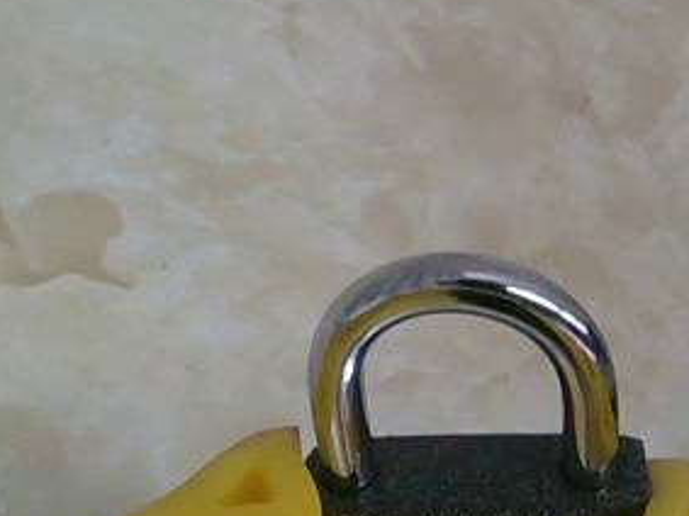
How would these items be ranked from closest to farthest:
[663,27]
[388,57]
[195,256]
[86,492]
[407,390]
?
[86,492] → [195,256] → [407,390] → [388,57] → [663,27]

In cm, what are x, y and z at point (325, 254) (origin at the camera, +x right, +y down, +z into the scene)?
(-0.5, -0.1, 30.9)

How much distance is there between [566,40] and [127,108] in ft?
0.63

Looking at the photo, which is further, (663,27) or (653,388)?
(663,27)

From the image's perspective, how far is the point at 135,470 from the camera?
0.27 m

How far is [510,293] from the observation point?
8.1cm

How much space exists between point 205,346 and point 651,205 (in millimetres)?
208

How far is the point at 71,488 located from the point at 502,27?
0.23 m

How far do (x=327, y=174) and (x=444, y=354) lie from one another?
0.235 ft

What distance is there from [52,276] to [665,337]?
23.9cm

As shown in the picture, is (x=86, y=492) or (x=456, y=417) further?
(x=456, y=417)

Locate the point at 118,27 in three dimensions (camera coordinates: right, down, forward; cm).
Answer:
(-6.6, -6.8, 29.0)

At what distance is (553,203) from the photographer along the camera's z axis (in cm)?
36.6

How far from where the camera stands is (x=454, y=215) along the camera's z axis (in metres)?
0.34

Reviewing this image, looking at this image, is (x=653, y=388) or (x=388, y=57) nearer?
(x=388, y=57)

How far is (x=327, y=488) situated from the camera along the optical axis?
0.09 metres

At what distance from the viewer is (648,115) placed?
40.8 cm

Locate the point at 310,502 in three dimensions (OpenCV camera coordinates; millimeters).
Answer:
(-3, 21, 85)

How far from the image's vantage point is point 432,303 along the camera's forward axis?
82mm

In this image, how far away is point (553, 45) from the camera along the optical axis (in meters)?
0.39

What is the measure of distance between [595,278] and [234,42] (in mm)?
165

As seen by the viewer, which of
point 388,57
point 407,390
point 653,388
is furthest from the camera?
point 653,388

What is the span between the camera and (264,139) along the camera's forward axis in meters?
0.31
